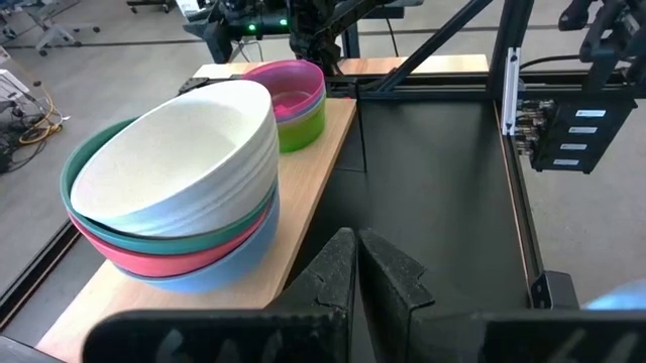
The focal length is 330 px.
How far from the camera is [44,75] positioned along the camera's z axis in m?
3.297

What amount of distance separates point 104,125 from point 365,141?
2.621 meters

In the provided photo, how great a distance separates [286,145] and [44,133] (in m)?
3.022

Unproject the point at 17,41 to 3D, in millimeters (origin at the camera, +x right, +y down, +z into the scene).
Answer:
(-3868, -1800, 4072)

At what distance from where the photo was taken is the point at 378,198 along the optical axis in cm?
51.4

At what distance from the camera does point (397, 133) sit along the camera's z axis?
1.991ft

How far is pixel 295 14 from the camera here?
57.5cm

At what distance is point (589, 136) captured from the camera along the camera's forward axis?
2.069ft

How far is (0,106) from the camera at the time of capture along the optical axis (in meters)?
2.585

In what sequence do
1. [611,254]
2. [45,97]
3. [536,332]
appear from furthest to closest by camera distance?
[45,97] → [611,254] → [536,332]

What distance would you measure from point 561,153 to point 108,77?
3.629 m

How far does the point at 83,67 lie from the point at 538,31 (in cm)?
406.2

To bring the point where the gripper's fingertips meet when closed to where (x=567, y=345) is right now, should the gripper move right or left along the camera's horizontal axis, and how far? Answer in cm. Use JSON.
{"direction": "right", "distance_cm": 1.7}

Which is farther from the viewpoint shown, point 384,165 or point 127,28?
point 127,28

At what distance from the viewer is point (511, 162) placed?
522 millimetres

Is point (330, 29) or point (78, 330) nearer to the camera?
point (78, 330)

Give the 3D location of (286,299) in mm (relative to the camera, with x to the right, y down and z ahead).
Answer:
(-7, 21, 61)

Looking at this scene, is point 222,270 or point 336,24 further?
point 336,24

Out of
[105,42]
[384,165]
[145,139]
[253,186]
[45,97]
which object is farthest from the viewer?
[105,42]

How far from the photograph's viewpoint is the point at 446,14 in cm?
265.8

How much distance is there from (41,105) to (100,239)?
11.604 feet

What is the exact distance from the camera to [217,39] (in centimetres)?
54.6

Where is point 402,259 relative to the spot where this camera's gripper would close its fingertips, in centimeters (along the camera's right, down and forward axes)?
(0.9, -0.1, -2.9)

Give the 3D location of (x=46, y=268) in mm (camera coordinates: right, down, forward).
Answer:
(-459, 138, 531)

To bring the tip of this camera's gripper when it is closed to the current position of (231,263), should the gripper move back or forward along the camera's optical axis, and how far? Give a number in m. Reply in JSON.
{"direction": "forward", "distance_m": 0.136}

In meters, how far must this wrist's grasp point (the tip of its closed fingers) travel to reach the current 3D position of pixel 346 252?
0.026

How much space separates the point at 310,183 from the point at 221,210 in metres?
0.167
